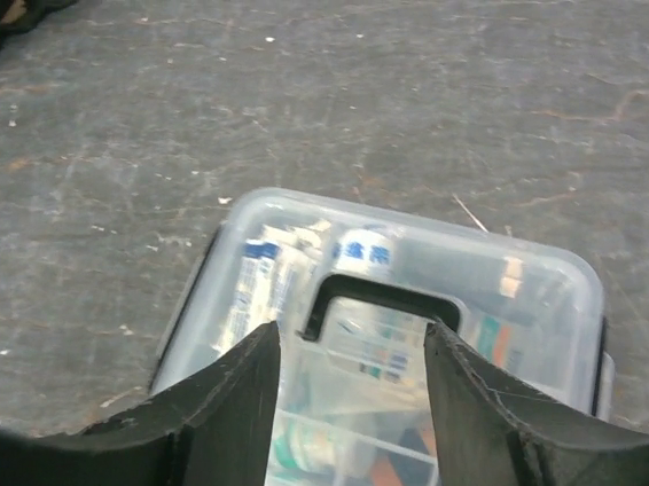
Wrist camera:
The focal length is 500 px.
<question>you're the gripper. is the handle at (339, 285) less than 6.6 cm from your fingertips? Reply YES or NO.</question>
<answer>NO</answer>
